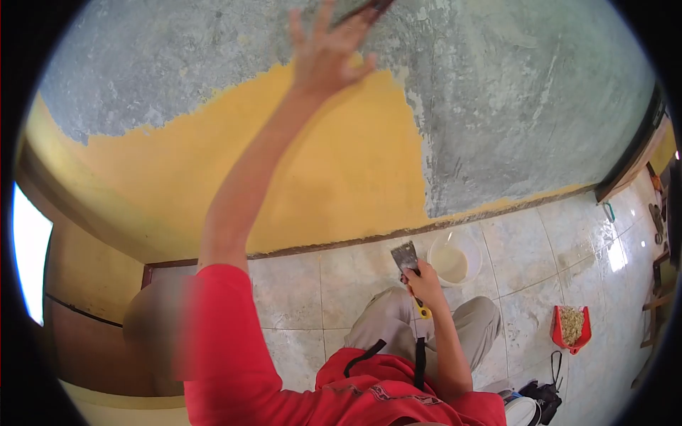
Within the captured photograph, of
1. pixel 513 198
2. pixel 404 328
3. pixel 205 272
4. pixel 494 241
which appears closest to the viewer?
pixel 205 272

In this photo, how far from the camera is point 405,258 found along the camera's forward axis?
509 mm

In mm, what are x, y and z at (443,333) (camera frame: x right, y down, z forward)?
(193, 247, 375)

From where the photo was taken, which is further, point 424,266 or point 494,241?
point 494,241

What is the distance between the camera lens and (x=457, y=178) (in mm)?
609

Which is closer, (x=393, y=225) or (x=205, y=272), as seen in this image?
(x=205, y=272)

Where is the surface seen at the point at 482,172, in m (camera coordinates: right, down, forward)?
(0.418, -0.131, 0.589)

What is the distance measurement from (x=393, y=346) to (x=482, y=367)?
1.611 feet

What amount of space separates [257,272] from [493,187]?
115.0 centimetres

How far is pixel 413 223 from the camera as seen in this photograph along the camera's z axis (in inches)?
33.93

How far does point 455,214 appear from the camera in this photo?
0.826 meters

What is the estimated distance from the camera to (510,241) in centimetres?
80.7

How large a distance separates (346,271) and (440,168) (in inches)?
23.87

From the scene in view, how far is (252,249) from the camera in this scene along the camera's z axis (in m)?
0.978

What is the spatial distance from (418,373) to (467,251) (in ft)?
1.790

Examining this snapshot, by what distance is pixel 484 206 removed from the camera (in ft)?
2.615

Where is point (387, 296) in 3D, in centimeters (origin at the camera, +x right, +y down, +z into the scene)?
(13.2, 29.0, 72.4)

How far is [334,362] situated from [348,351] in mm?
52

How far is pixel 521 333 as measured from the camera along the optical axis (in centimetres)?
62.1

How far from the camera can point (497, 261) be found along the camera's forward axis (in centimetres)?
79.6

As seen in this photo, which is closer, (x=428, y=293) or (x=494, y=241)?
(x=428, y=293)

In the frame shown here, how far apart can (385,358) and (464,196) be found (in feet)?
1.943

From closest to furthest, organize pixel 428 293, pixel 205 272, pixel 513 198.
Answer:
pixel 205 272, pixel 428 293, pixel 513 198
